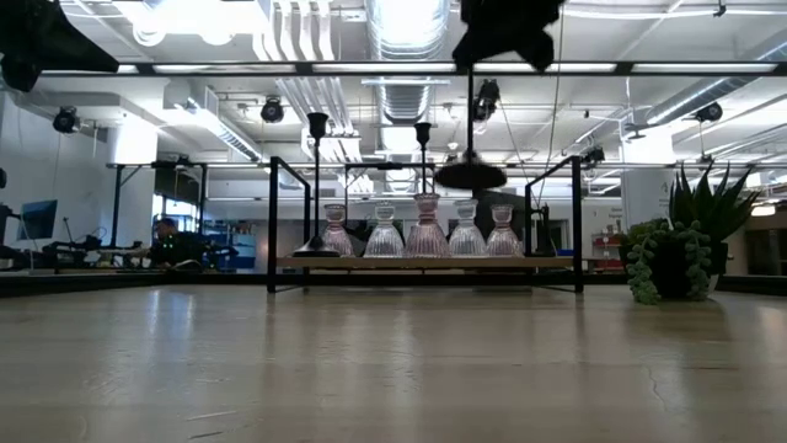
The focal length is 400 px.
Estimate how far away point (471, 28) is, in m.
0.40
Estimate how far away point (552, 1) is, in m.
0.38
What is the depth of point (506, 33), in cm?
38.6
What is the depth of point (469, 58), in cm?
40.7
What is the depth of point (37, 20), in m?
0.41
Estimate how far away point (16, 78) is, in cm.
47.3
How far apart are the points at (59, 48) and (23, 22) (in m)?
0.04
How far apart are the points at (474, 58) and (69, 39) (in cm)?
44.7
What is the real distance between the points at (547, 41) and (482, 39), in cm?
9.4
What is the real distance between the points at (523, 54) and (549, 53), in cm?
4.5
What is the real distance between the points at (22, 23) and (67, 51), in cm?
4.2
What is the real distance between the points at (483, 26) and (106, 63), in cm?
43.5
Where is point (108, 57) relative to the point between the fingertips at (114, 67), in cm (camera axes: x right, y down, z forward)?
0.0, -0.8, -1.0
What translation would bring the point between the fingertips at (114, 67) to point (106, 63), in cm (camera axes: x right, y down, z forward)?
-0.1, 0.1, -1.3
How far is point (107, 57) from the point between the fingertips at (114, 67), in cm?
1.3
